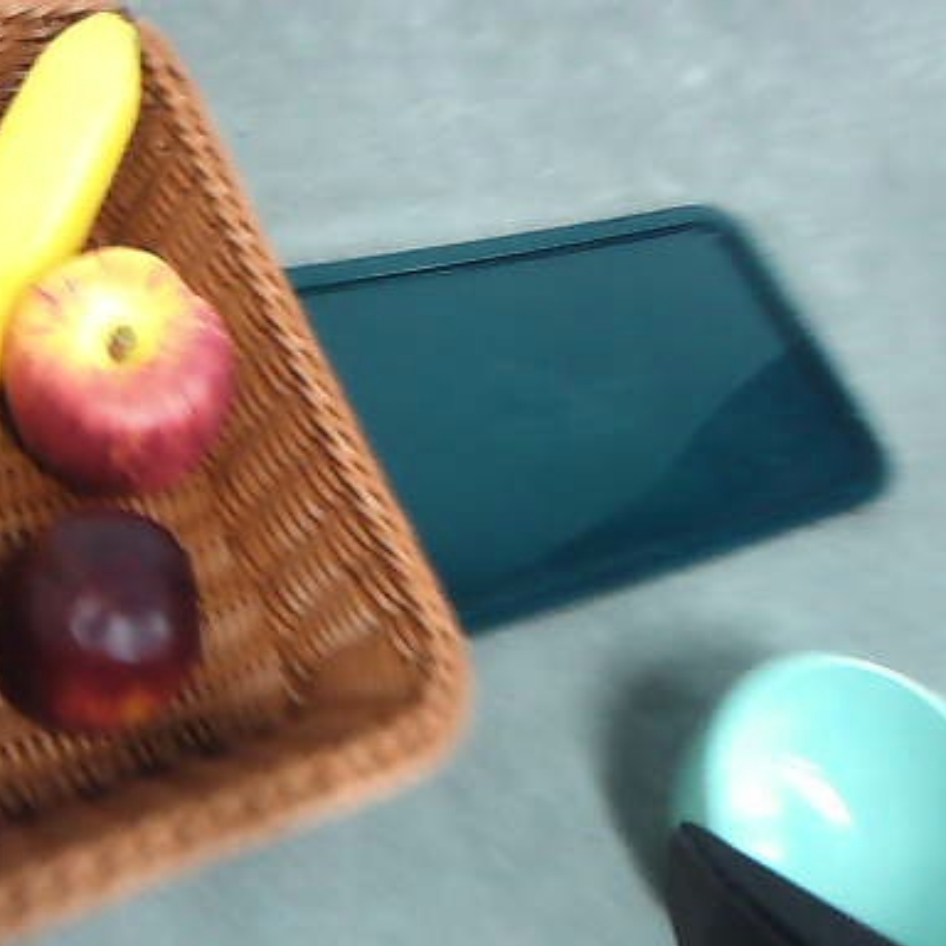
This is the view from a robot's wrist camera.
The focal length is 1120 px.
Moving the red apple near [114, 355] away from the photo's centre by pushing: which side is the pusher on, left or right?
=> right
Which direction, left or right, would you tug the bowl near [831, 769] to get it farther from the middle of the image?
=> right
